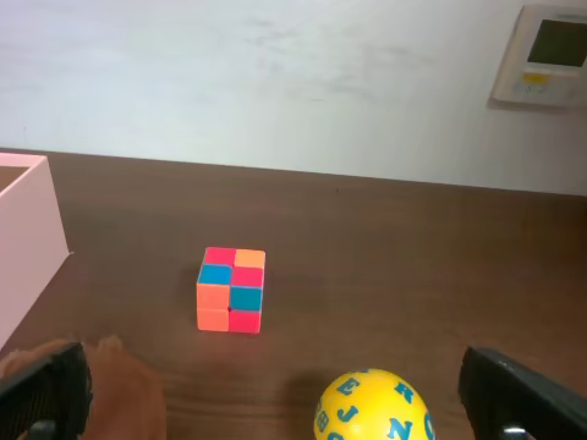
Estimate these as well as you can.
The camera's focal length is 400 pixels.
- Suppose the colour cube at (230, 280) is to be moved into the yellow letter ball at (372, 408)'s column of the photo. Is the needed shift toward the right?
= yes
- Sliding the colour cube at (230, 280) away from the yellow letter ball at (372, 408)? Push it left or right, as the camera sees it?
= left
